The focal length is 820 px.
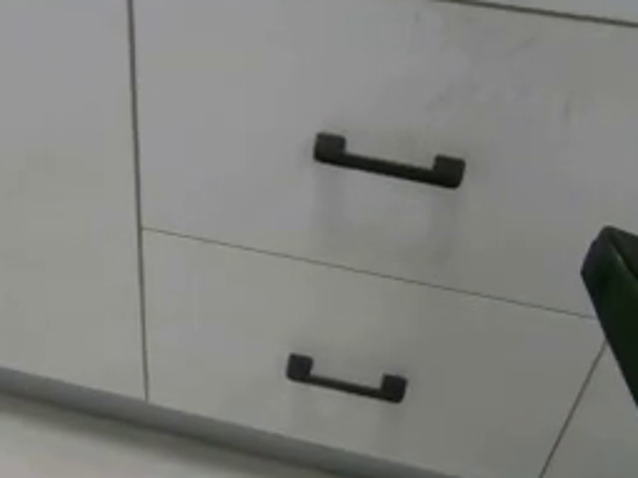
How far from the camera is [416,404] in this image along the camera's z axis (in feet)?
2.352

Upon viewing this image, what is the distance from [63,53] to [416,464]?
47.0cm

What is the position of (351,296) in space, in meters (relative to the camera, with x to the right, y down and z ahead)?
(0.025, 0.047, 0.661)

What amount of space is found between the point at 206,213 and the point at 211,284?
0.227 ft

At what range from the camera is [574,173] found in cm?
57.3

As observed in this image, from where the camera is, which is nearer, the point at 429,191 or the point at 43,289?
the point at 429,191

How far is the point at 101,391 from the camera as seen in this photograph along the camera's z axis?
0.843 m

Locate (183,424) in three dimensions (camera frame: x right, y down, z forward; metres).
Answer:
(-0.142, 0.196, 0.844)

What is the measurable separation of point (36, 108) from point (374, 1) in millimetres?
264

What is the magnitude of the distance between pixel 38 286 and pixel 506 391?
416 mm

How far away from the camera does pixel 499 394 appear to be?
0.695 m

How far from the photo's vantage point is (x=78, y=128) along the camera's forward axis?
0.615 meters

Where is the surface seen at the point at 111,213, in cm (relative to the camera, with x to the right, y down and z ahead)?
(-16.8, -2.0, 65.6)

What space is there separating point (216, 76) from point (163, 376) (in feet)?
1.012

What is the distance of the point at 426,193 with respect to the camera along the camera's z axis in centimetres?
59.9

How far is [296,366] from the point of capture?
703 mm

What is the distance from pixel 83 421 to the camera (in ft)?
2.839

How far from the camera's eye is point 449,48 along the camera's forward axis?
53.8 cm

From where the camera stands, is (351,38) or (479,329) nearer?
(351,38)

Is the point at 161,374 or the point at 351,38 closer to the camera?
the point at 351,38

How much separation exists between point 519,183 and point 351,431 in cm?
29.2
